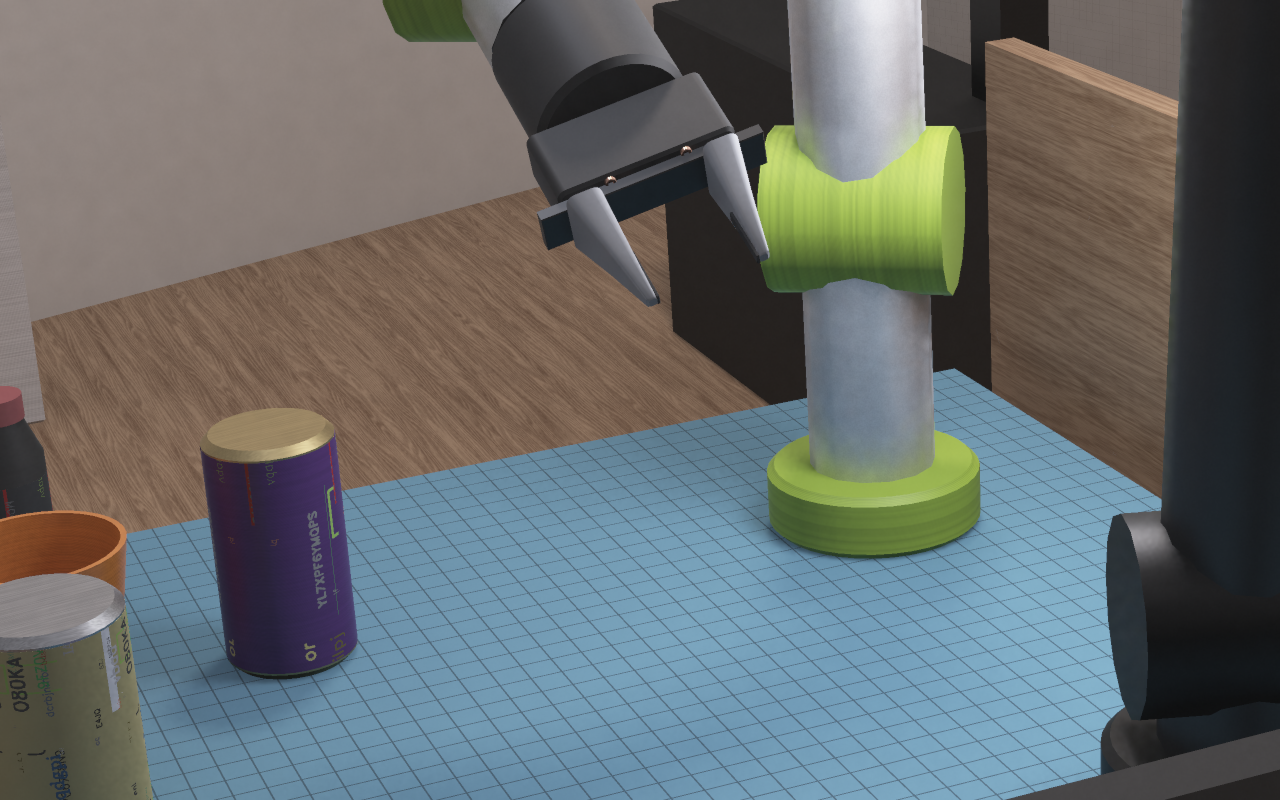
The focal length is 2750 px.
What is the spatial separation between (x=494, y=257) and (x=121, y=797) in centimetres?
303.5

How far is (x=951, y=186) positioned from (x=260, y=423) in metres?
0.38

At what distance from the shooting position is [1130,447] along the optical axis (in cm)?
159.0

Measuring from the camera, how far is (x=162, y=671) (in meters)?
1.38

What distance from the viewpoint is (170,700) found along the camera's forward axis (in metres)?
1.35

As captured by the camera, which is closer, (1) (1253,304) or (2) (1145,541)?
(1) (1253,304)

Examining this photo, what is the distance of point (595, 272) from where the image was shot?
13.471 feet

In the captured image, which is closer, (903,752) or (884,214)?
(903,752)

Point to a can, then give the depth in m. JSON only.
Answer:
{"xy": [279, 542], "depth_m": 1.330}

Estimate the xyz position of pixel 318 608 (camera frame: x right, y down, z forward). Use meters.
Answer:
(-0.158, 0.102, 1.349)

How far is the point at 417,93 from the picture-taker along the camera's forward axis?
4373 millimetres

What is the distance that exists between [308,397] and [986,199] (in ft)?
3.56

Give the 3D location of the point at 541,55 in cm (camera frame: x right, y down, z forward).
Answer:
(-4.1, -14.4, 115.1)

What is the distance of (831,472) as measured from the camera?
1.47 metres

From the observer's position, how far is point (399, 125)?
4366mm

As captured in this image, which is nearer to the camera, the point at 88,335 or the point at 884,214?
the point at 884,214

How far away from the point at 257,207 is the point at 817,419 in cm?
287.9

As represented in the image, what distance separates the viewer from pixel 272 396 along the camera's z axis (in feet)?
12.09
